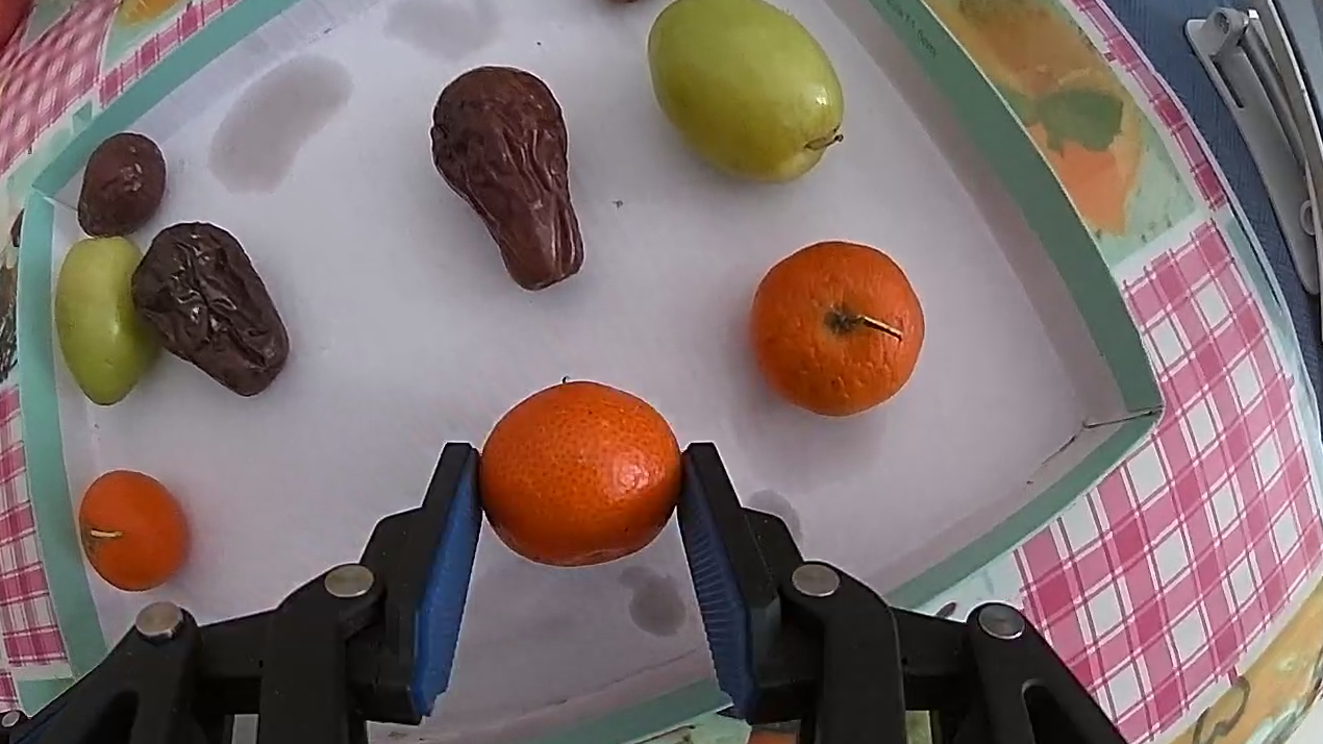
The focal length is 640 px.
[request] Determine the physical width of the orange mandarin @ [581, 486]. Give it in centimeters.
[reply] 3.6 cm
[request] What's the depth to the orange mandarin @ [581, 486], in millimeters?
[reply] 103 mm
